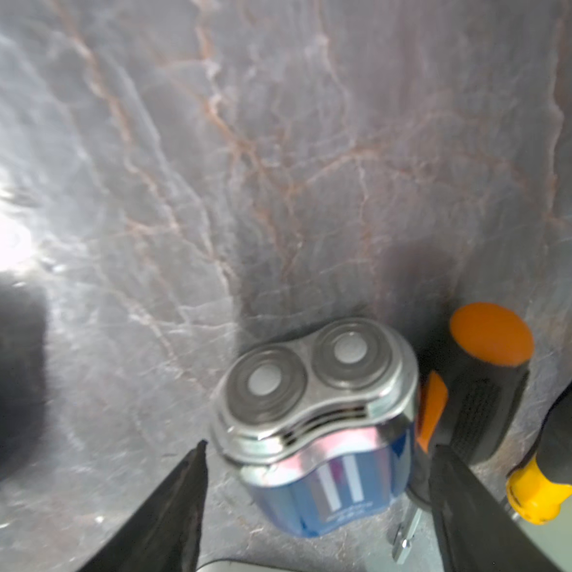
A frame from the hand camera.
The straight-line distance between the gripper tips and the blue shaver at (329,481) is 0.011 metres.
